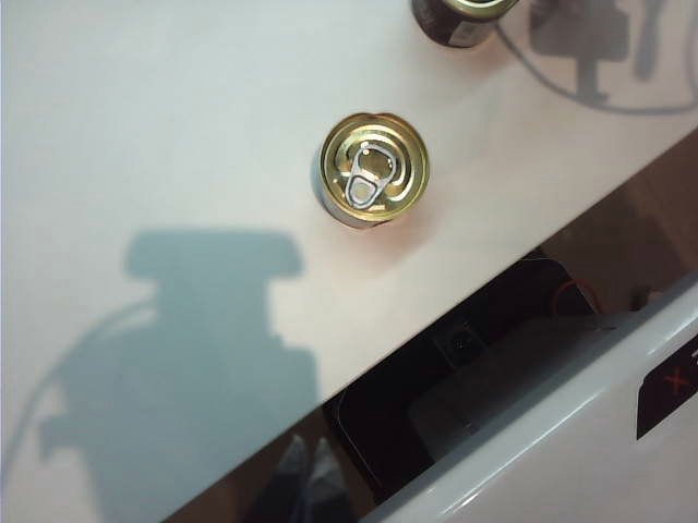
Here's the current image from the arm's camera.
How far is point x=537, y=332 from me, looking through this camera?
About 848 millimetres

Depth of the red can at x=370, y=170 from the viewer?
About 243 millimetres

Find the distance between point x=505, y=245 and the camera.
About 285 millimetres

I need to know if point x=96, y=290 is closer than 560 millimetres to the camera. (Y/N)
Y

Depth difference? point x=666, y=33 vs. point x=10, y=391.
About 54 millimetres

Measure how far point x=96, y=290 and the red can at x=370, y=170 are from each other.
About 154 millimetres

